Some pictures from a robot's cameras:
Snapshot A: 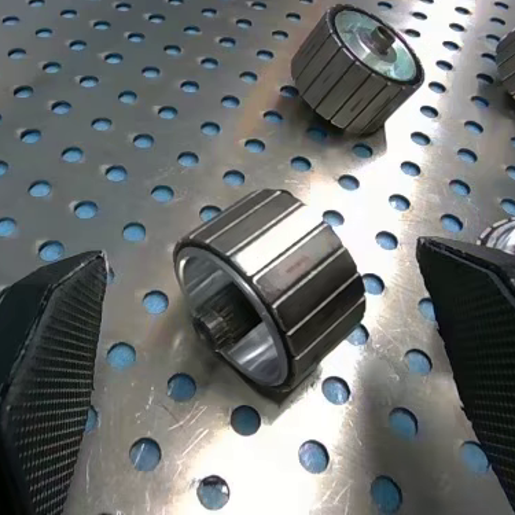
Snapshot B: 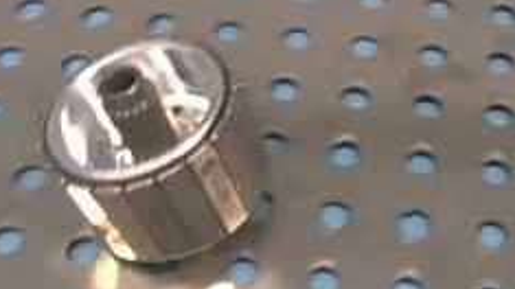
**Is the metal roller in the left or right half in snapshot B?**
left

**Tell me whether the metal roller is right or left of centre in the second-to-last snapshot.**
right

